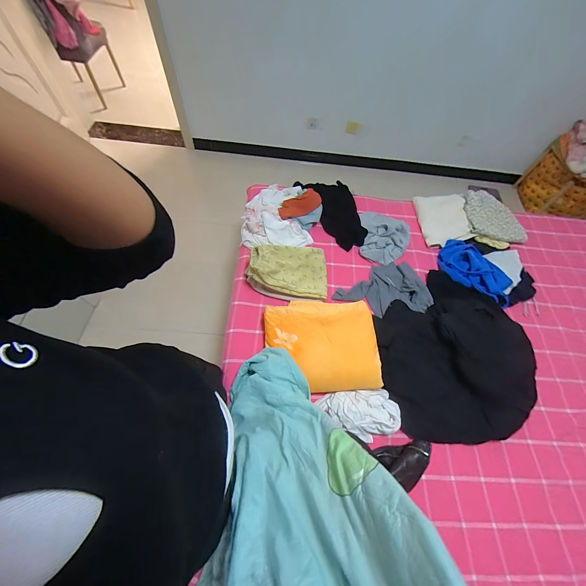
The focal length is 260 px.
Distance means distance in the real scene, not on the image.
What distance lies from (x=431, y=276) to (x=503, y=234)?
0.41 m

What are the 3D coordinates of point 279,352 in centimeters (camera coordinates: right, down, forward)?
(-4.2, 18.4, 80.3)

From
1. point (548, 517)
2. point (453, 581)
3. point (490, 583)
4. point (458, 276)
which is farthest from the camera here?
point (458, 276)

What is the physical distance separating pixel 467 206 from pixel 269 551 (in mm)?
1429

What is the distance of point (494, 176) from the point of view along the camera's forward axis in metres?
2.10

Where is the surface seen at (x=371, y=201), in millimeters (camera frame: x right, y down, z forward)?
(379, -443, 1268)

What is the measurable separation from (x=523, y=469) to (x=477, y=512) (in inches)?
8.17

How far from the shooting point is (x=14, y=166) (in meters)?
0.15

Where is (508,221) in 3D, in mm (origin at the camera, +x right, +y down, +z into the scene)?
(1001, -333, 1211)

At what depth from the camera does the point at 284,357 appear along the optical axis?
781 millimetres

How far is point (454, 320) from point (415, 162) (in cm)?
177.0

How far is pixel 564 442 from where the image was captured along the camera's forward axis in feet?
2.75

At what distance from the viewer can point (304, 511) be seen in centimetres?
44.0

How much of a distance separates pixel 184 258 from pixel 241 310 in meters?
0.92

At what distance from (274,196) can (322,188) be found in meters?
0.24

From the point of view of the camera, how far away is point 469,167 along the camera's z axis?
209.4 centimetres

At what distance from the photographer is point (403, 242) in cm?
114.5

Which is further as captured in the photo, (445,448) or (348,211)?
(348,211)

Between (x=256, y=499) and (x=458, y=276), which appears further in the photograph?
(x=458, y=276)

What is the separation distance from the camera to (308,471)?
0.51 m

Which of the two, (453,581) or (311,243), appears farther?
(311,243)

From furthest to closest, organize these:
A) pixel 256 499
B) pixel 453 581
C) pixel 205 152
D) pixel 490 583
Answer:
pixel 205 152, pixel 490 583, pixel 256 499, pixel 453 581

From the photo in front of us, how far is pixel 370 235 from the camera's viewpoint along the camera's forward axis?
3.761 ft
